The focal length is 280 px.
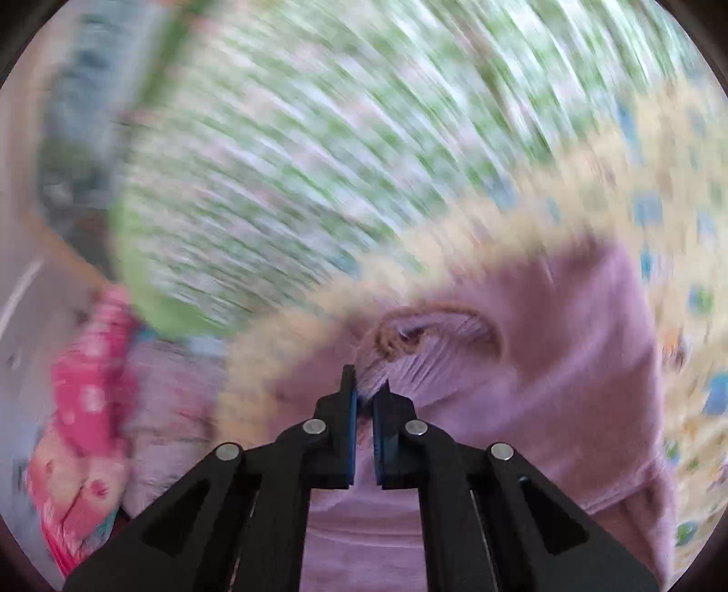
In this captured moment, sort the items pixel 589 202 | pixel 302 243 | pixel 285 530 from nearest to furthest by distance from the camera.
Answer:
pixel 285 530
pixel 589 202
pixel 302 243

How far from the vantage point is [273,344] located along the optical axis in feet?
1.641

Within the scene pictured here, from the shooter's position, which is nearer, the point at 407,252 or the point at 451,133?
the point at 451,133

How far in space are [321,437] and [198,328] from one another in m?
0.693

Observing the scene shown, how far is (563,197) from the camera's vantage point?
0.727ft

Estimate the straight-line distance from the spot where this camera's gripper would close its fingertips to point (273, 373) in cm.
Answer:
37.9

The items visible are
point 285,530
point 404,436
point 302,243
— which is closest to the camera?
point 285,530

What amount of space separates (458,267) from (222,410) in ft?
1.918

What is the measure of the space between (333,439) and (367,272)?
1.062 ft

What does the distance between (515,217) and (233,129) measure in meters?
0.354

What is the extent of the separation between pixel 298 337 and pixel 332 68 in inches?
15.64

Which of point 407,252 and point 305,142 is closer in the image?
point 305,142

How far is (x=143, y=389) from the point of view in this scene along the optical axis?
55.5 cm

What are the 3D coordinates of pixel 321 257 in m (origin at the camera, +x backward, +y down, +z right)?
(-0.432, -0.068, -0.062)

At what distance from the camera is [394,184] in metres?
0.328

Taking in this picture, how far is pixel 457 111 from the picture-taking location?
250 millimetres

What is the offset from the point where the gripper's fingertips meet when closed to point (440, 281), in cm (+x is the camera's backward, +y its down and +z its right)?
(-17.9, -5.8, 8.9)

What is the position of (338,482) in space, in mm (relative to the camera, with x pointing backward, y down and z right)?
(-66, 50, -6)

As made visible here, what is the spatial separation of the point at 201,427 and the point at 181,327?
0.266 meters

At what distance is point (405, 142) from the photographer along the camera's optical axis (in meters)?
0.287

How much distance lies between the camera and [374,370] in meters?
0.109

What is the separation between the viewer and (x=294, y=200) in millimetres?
351

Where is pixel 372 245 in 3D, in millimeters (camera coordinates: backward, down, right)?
(-403, -80, 18)

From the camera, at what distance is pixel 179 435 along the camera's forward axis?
20.04 inches

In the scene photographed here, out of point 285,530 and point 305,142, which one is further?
point 305,142

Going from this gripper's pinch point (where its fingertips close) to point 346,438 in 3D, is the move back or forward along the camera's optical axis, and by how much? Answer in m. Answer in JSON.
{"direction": "back", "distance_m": 0.051}

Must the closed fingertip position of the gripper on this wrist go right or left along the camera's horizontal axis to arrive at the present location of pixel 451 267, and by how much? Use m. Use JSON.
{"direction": "right", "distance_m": 0.102}
